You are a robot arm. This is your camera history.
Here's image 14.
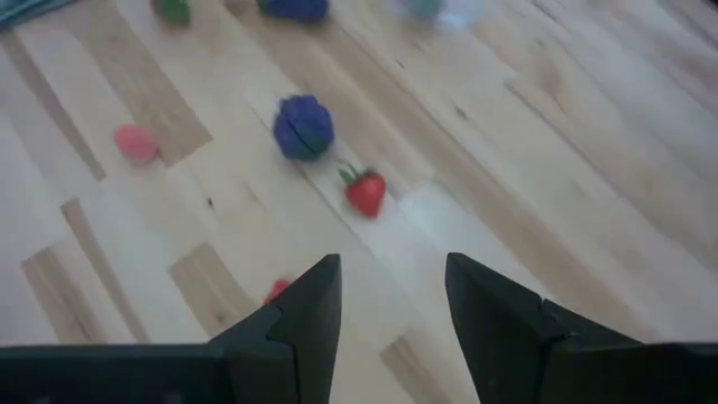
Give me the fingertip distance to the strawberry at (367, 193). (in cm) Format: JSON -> {"estimate_cm": 17.4}
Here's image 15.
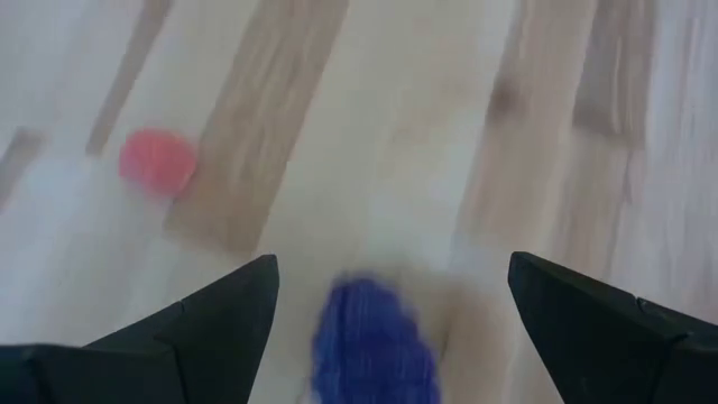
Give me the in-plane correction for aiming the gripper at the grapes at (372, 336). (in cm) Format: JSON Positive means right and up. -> {"right_cm": -0.5, "up_cm": -5.5}
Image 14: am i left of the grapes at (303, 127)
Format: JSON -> {"estimate": false}
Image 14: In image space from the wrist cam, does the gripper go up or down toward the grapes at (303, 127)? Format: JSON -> {"estimate": "up"}
